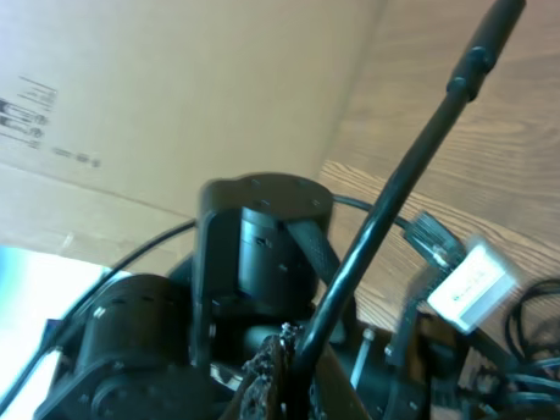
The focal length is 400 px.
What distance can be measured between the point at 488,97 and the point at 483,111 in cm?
2.1

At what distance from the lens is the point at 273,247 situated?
191 mm

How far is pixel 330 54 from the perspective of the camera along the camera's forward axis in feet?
2.771

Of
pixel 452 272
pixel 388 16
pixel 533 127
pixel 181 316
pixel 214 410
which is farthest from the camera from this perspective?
pixel 388 16

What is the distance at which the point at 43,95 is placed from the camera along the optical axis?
701 millimetres

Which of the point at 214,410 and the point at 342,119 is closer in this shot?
the point at 214,410

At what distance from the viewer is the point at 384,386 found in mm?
197

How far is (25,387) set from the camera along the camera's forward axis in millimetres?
261

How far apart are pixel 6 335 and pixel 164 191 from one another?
9.662 feet

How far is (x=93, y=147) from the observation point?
74.8cm

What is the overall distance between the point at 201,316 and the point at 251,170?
668 mm

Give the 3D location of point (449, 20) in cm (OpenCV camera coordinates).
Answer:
(28.1, -31.4, 63.5)

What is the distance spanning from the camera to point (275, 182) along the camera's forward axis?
216 mm

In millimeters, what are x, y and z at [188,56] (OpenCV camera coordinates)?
(-171, -289, 759)

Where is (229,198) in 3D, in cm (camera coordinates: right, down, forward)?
(-2.4, -0.6, 19.5)

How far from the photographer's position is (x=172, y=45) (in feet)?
2.445

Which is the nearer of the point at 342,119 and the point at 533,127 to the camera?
the point at 533,127

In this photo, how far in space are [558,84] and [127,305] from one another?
19.21 inches

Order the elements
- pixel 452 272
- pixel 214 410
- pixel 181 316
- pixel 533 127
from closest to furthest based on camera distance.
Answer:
1. pixel 452 272
2. pixel 214 410
3. pixel 181 316
4. pixel 533 127

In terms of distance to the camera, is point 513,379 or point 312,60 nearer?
point 513,379

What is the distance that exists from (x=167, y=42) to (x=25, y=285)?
9.316 feet

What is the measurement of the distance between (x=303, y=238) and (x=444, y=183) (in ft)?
1.380

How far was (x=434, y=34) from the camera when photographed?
0.658m
